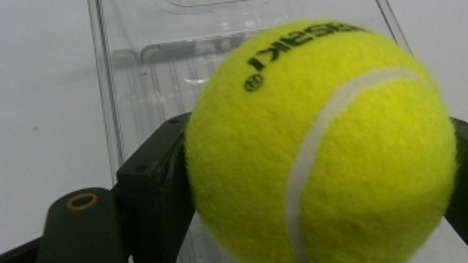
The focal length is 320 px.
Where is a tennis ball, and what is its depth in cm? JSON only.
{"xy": [321, 135], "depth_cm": 5.9}
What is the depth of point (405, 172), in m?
0.06
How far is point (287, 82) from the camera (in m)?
0.06
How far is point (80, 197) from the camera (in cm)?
6.9
